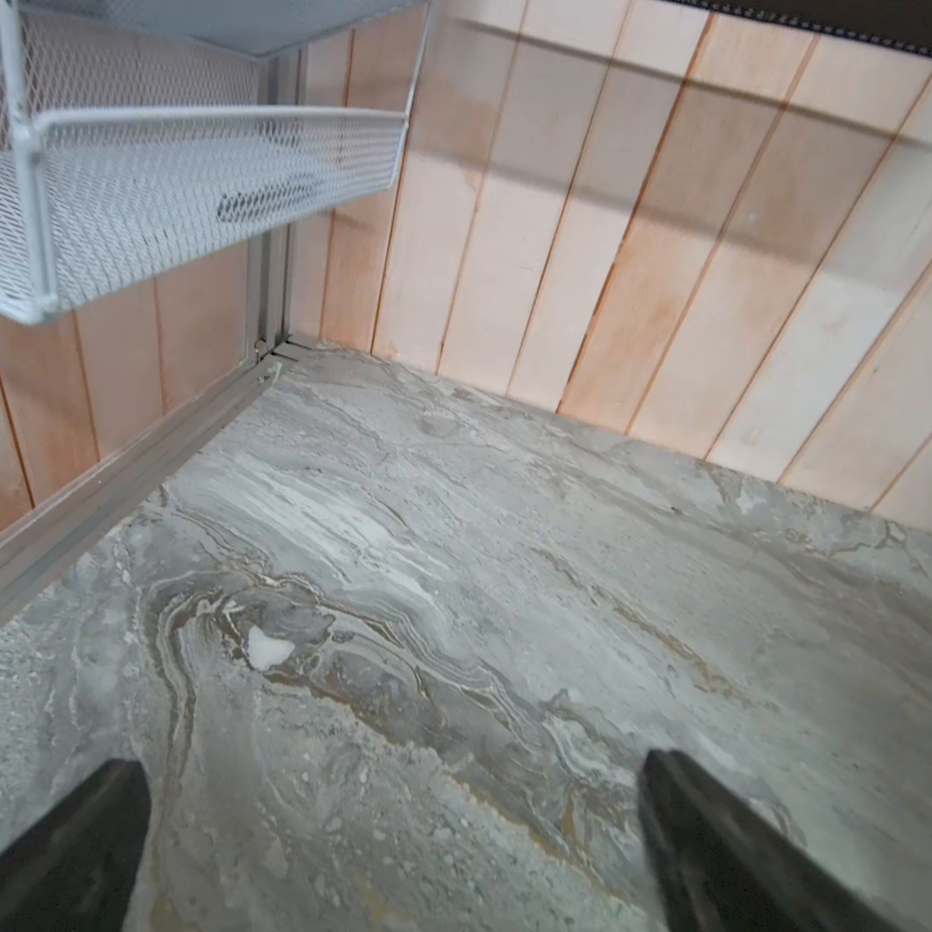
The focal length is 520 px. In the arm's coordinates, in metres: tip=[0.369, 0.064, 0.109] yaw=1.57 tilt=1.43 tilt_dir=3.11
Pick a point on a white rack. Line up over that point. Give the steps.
White rack: pixel (65, 160)
Going straight down, the gripper lands: below the image
Gap right in the image ≈ -0.093 m
Gap up in the image ≈ 0.098 m
Image right, in the arm's axes = (cos(yaw), sin(yaw)) = (cos(1.57), sin(1.57)) = (0.001, 1.000)
Image up, in the arm's axes = (-sin(yaw), cos(yaw)) = (-1.000, 0.001)
Move = gap right × image right + gap up × image up = -0.093 × (0.001, 1.000) + 0.098 × (-1.000, 0.001) = (-0.098, -0.093) m
Target = tip + move = (0.369, 0.064) + (-0.098, -0.093) = (0.271, -0.029) m
Distance to move = √((-0.098)² + (-0.093)²) = 0.135 m
Already lined up (within 0.02 m)? 0.135 ≥ 0.02, so no
